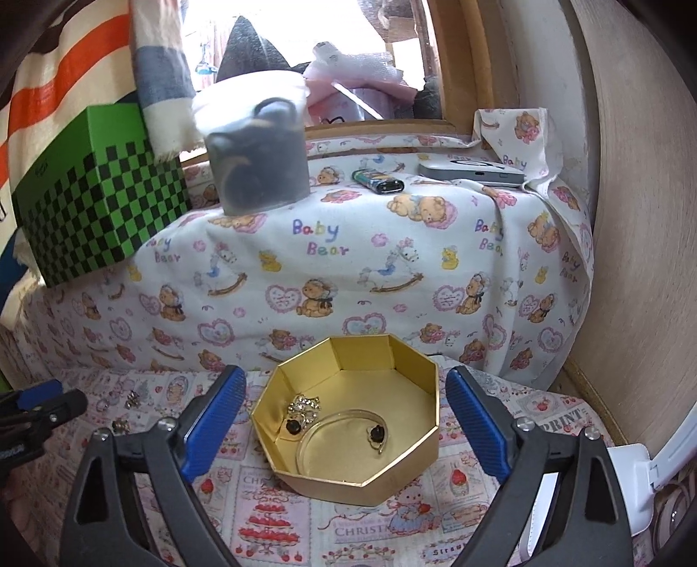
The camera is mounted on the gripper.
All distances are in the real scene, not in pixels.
The distance separating the spot at pixel x=499, y=220 and the spot at pixel x=216, y=501 is roughly 11.2 inches.
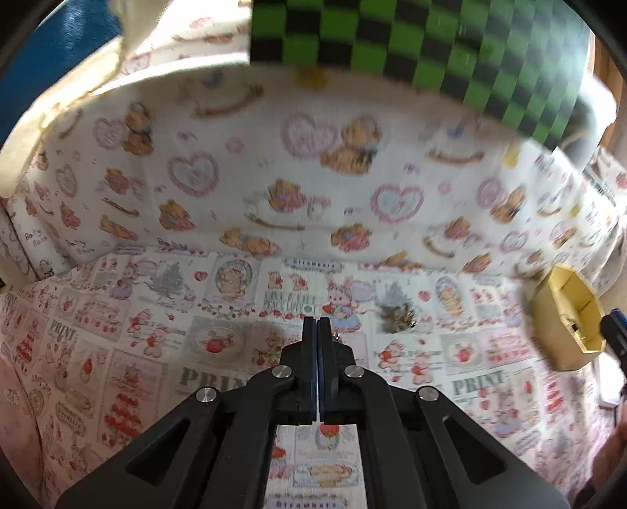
The distance separating the spot at pixel x=290, y=204 and the spot at pixel x=419, y=276 is roughly 4.7 inches.
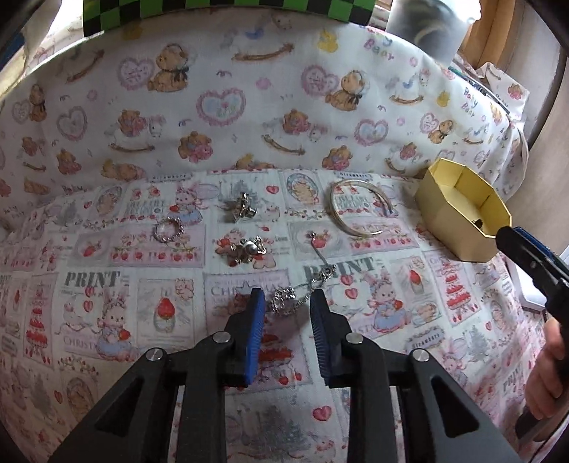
The distance separating the spot at pixel x=310, y=427 and the spot at pixel x=256, y=258 is roughly 4.3 inches.
